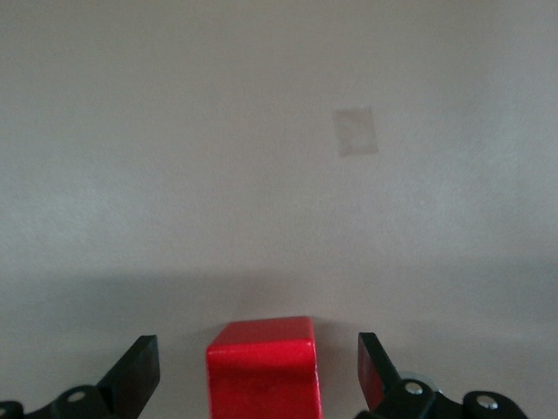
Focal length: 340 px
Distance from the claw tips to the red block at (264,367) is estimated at 1.7 cm.
